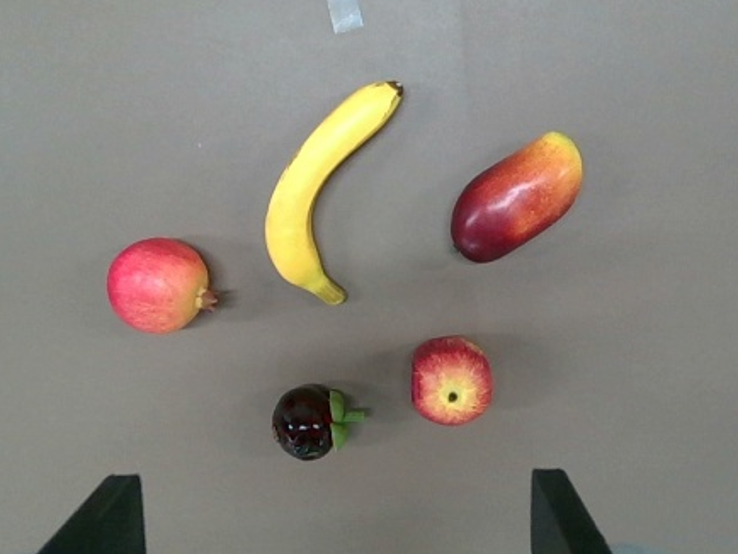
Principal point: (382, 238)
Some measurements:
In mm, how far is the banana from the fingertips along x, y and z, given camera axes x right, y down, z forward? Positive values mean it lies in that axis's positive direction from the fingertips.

(2, -166, 346)

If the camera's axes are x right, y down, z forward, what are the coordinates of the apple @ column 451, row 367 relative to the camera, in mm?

(54, 102, 519)

